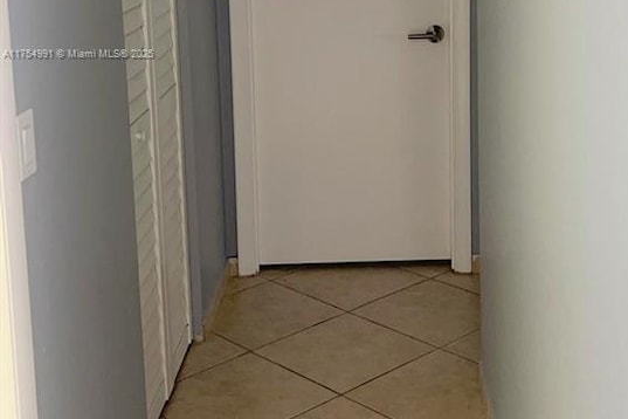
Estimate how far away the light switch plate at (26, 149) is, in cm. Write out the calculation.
Opposite edges: (24, 110), (29, 178)
Actual size ≈ 11.8 cm
Size in the image = sqrt((29 - 24)^2 + (178 - 110)^2) = 68 px
Focal length ≈ 1080 px
Distance = focal length * actual size / size in the image = 1080 * 11.8 / 68 = 187.4 cm
